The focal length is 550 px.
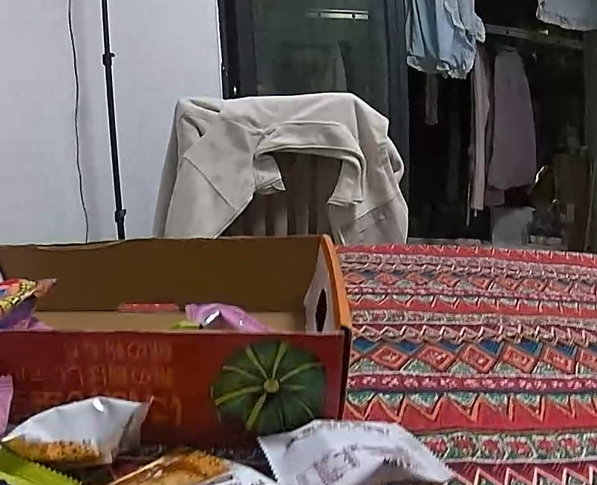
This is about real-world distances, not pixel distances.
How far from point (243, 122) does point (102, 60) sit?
836 mm

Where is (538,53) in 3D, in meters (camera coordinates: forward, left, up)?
(3.296, -1.621, 1.307)

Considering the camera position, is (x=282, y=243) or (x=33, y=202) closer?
(x=282, y=243)

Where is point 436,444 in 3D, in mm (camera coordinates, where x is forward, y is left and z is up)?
(285, -79, -107)

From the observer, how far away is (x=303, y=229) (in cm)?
128.5

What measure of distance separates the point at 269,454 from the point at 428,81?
313.9 centimetres

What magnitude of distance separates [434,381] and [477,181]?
9.834 feet

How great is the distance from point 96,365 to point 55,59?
5.567 feet

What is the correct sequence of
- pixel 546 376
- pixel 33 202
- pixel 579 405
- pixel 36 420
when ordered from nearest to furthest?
pixel 36 420
pixel 579 405
pixel 546 376
pixel 33 202

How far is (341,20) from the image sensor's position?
6.718 ft

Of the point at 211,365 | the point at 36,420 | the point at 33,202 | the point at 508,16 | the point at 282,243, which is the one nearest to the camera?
the point at 36,420

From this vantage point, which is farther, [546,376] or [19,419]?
[546,376]

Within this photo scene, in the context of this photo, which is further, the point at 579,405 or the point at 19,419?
the point at 579,405

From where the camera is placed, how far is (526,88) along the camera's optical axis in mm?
3218

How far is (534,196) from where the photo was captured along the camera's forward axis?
3.658 metres

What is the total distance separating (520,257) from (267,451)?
56.2 cm

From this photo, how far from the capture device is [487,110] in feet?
10.227

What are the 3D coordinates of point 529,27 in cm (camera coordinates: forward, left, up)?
(296.5, -142.3, 134.0)

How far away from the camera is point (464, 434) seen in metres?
0.295

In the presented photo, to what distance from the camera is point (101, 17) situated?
5.674 feet

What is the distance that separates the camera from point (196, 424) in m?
0.273

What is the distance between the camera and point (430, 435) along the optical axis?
29.5 centimetres

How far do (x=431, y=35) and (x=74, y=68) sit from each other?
162.8cm
